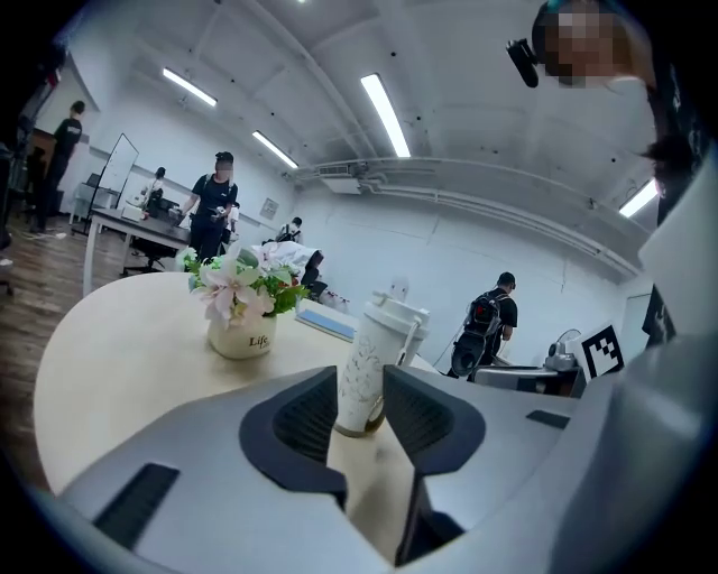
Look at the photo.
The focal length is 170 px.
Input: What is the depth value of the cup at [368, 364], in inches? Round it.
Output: The camera is 7 inches from the cup at [368, 364].
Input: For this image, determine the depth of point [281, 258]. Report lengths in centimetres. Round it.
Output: 119 centimetres or so.
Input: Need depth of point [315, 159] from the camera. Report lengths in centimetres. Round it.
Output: Somewhere near 384 centimetres.
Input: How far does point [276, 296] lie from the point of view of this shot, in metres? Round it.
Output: The depth is 0.28 metres.
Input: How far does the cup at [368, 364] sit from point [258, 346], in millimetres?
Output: Approximately 211 millimetres.
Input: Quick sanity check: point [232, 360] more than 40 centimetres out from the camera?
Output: no
